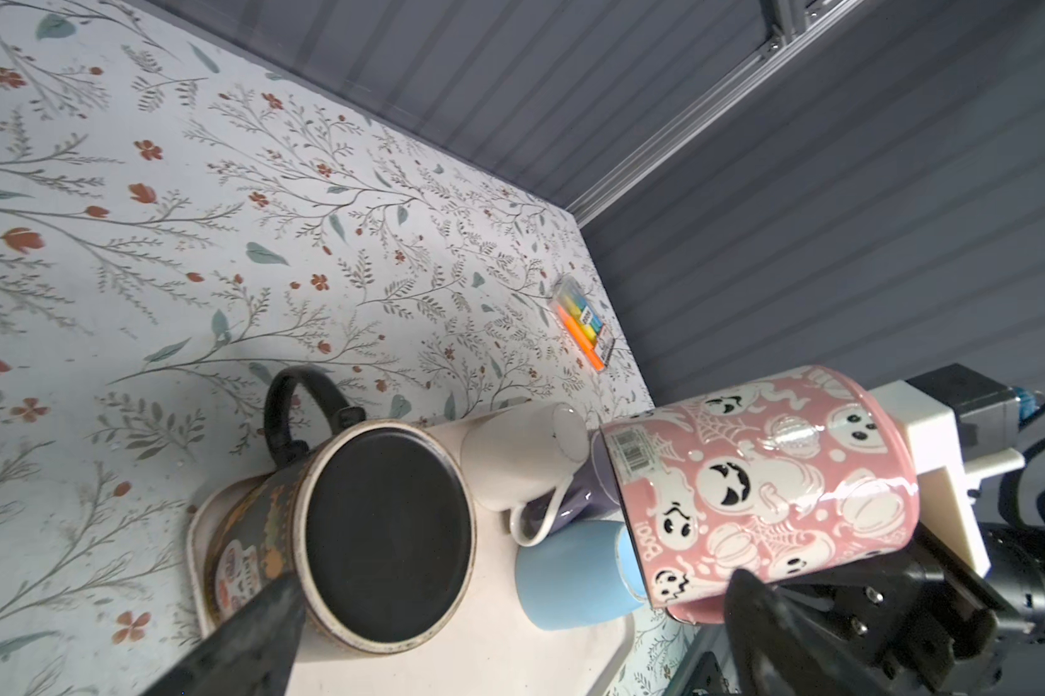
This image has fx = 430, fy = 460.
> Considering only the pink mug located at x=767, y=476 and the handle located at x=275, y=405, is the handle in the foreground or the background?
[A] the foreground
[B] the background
B
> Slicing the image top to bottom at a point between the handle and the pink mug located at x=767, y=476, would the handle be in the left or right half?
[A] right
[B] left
B
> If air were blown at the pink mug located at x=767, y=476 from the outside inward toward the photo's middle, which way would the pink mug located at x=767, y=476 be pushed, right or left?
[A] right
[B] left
B
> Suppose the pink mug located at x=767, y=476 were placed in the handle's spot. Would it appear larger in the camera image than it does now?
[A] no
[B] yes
A
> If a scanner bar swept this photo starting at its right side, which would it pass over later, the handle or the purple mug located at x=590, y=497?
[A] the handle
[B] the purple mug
A
